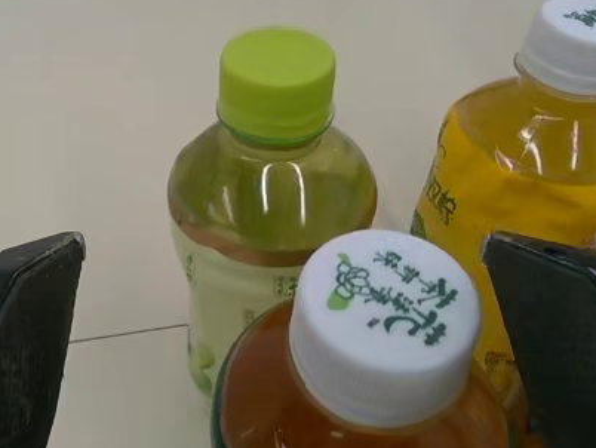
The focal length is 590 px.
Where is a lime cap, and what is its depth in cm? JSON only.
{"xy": [279, 68], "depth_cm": 14.1}
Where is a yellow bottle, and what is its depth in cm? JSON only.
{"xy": [538, 160], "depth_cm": 16.4}
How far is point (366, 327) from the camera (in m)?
0.087
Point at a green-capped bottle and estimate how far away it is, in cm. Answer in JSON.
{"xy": [272, 183], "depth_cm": 15.4}
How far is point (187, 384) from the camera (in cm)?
24.7
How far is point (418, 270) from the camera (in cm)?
9.3
